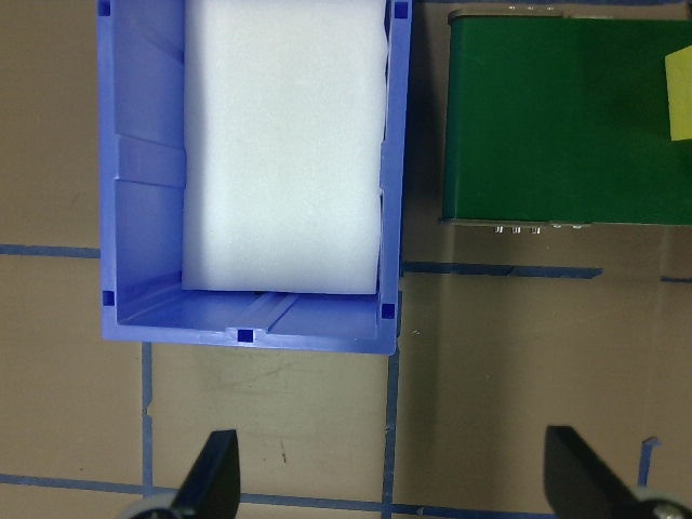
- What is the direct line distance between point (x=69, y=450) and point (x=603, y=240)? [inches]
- Looks like 22 in.
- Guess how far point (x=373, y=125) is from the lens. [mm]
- Approximately 423 mm.
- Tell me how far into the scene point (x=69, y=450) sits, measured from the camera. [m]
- 0.51 m, roughly.
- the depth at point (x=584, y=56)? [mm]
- Maybe 369 mm.
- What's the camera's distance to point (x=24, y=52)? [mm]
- Point (x=24, y=52) sits about 471 mm away.
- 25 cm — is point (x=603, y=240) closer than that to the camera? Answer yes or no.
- no
